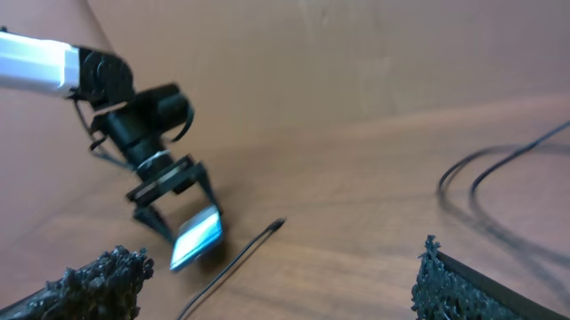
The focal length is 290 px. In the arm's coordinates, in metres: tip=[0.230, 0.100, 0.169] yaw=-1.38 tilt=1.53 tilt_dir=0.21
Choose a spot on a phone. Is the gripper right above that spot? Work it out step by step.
Phone: at (200, 232)
Where the gripper would land: below the image
Gap right in the image ≈ -0.170 m
Gap up in the image ≈ 0.228 m
Image right, in the arm's axes = (cos(yaw), sin(yaw)) = (cos(-1.38), sin(-1.38)) = (0.190, -0.982)
Image up, in the arm's axes = (-sin(yaw), cos(yaw)) = (0.982, 0.190)
Move = gap right × image right + gap up × image up = -0.170 × (0.190, -0.982) + 0.228 × (0.982, 0.190) = (0.192, 0.210) m
Goal = tip + move = (0.230, 0.100) + (0.192, 0.210) = (0.422, 0.310) m
Distance to move = √(0.192² + 0.210²) = 0.285 m
Lined up (within 0.02 m)? 0.285 ≥ 0.02, so no
